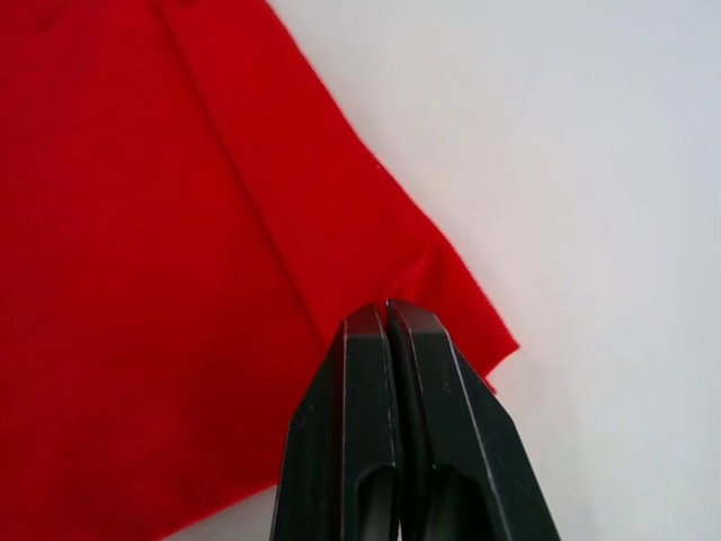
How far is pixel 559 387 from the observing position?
0.366 ft

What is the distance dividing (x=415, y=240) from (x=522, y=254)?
0.113ft

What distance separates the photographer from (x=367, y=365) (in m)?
0.067

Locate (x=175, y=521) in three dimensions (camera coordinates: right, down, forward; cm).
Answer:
(-3.7, 5.0, 8.6)

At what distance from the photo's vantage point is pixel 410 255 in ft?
0.383

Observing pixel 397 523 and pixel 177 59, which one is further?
pixel 177 59

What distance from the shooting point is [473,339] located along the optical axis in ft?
0.361

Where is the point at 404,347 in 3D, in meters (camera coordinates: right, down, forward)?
(0.007, 0.013, 0.071)

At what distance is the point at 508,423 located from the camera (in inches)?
2.44

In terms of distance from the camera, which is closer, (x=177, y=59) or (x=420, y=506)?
(x=420, y=506)

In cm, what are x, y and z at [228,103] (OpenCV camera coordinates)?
(-4.6, -5.6, 15.2)

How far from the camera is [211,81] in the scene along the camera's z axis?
0.157m

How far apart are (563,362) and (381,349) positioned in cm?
6.8

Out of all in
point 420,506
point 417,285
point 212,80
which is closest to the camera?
point 420,506

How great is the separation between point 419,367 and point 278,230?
0.245ft

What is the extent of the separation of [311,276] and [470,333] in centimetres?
4.4

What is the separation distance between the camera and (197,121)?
15.3cm

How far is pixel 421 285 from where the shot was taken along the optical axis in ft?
0.373

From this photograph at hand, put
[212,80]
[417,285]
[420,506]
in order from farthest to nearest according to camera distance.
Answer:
[212,80] > [417,285] > [420,506]

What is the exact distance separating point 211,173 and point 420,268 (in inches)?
3.03

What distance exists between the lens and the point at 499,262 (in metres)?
0.128

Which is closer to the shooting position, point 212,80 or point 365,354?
point 365,354

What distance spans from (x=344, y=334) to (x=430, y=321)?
15 millimetres
